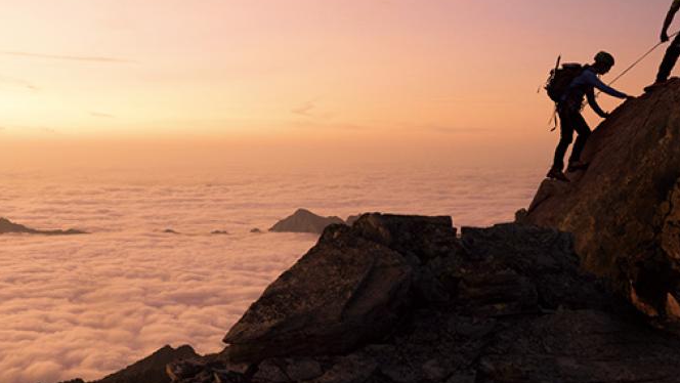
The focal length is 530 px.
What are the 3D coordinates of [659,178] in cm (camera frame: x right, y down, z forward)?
(603, -29, 1116)

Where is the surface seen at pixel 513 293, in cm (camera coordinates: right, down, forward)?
(262, 157, 882)

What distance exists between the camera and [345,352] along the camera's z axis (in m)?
7.62

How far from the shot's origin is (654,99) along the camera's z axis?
13.3m

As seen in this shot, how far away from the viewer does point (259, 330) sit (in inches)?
293

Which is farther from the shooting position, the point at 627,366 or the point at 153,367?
the point at 153,367

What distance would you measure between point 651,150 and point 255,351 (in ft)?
30.3

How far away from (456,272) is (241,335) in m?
3.82

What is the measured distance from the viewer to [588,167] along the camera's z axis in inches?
551

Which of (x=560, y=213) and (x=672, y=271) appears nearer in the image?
(x=672, y=271)

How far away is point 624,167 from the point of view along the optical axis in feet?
40.3

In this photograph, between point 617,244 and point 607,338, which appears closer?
point 607,338

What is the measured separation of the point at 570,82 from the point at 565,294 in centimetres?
663

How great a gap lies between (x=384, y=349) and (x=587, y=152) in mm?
9501

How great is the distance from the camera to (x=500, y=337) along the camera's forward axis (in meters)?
8.31

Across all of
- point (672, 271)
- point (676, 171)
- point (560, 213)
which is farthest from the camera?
point (560, 213)

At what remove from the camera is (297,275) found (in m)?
8.41

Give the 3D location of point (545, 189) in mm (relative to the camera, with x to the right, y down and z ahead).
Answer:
(5425, -82, 15280)

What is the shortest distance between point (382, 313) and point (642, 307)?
423cm

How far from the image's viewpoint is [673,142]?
11.4 meters

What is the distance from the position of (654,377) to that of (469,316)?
237 cm

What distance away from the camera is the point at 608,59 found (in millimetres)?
13775

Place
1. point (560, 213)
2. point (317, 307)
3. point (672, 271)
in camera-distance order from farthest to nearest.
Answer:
point (560, 213), point (672, 271), point (317, 307)
